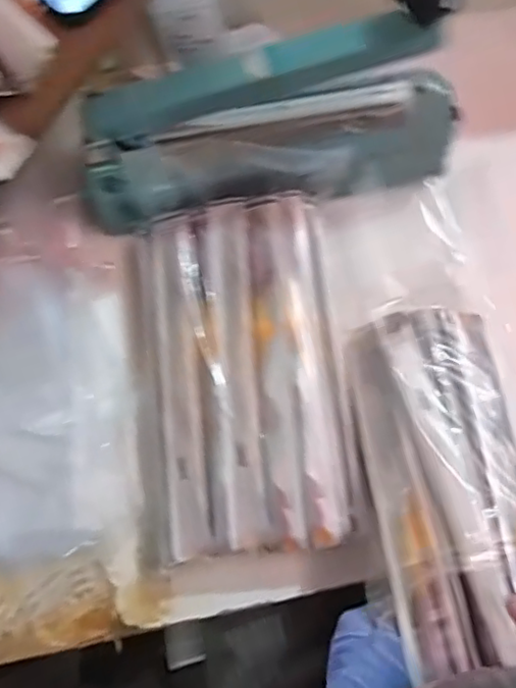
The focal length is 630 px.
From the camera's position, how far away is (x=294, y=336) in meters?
0.487

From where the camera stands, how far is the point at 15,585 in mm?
524

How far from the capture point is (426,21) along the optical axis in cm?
41.4

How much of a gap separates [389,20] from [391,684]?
1.404 feet

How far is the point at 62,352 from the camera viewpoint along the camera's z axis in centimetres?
53.5

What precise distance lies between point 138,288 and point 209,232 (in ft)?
0.257

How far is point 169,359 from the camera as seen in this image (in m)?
0.515

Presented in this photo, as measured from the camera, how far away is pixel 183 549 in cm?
48.1

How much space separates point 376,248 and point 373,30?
187mm

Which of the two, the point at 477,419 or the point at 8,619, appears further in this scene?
the point at 8,619

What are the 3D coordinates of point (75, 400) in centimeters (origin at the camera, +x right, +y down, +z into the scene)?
(-14.3, 4.5, 52.8)

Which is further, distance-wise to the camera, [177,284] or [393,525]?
[177,284]

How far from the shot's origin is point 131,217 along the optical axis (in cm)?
55.7

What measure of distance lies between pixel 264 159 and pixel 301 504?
0.879 ft

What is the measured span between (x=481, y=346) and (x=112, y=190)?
31.3cm

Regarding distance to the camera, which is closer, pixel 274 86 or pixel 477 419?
pixel 477 419

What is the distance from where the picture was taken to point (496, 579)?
1.300 feet

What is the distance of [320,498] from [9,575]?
0.256 metres

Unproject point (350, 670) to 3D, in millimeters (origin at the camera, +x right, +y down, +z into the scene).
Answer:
(59, 205, 391)

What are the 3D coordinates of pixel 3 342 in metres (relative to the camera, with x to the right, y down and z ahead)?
(-0.199, 0.000, 0.528)

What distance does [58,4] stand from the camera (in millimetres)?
446
